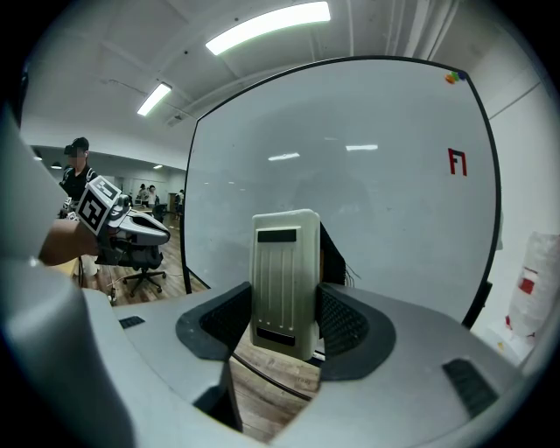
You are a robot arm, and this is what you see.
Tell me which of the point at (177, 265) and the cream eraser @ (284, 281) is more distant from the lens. point at (177, 265)
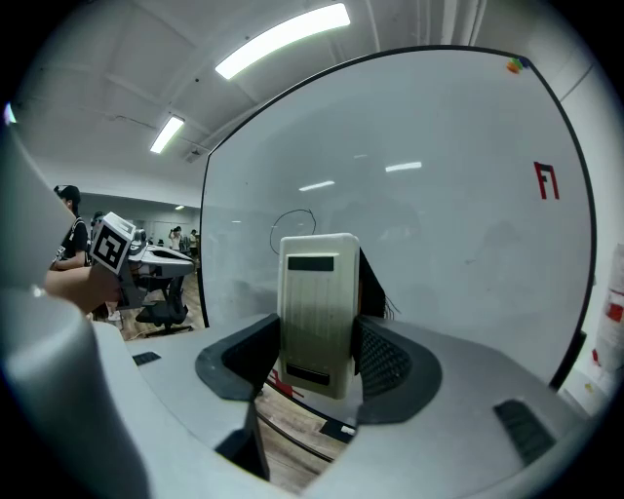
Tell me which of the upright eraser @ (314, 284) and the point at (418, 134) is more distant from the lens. point at (418, 134)
